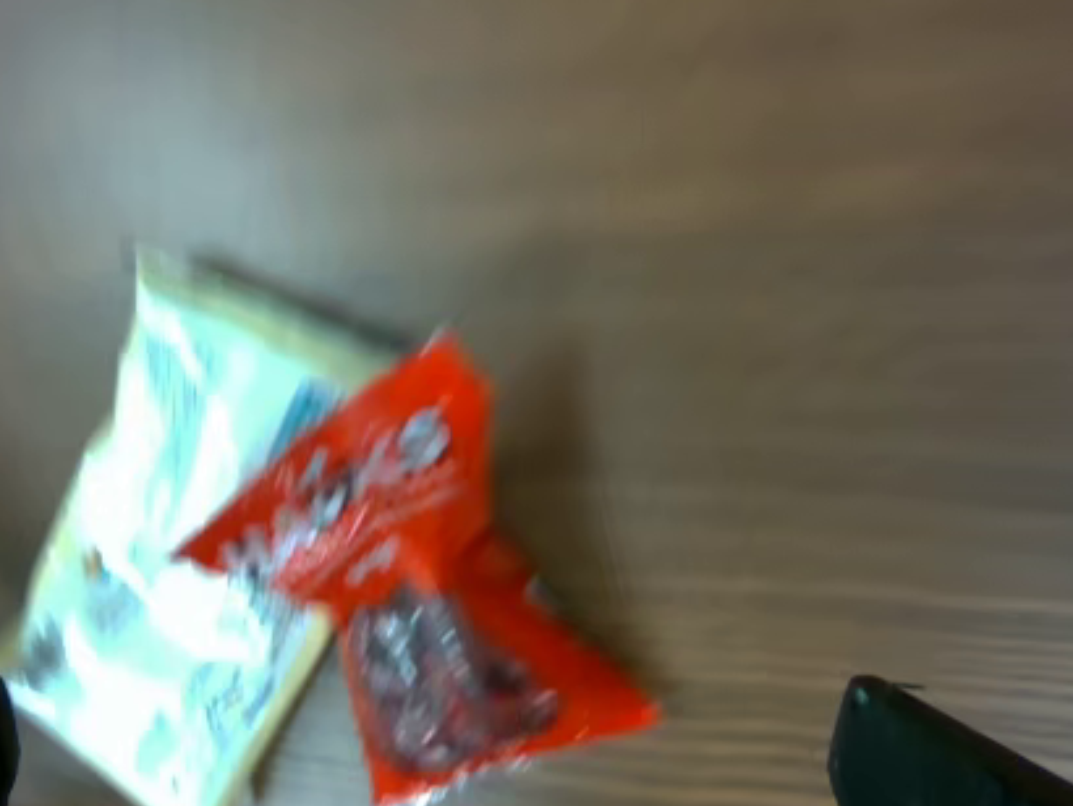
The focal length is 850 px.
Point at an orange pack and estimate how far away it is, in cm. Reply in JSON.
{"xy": [359, 524], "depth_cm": 26.4}
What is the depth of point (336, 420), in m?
0.26
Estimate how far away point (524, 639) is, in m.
0.28
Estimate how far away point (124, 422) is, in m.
0.34
